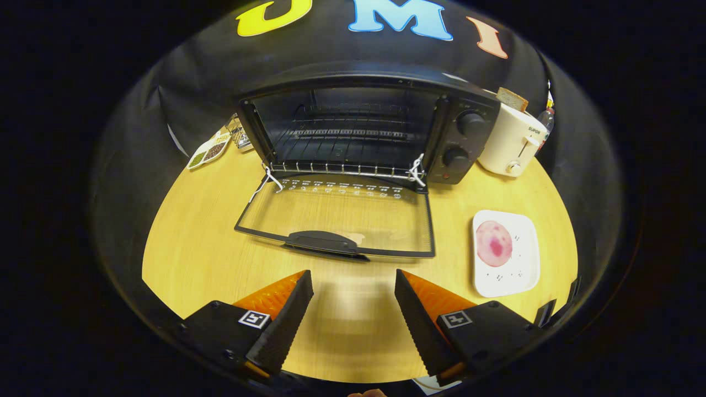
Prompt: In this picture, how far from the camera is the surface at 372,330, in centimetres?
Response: about 15 centimetres

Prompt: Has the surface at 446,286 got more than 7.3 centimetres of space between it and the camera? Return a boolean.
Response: true

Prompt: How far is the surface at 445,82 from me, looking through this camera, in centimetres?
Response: about 13 centimetres

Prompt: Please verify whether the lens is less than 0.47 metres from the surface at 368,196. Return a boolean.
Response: true

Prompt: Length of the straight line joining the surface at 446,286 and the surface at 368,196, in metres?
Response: about 0.20 metres

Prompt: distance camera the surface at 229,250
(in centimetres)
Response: about 22 centimetres

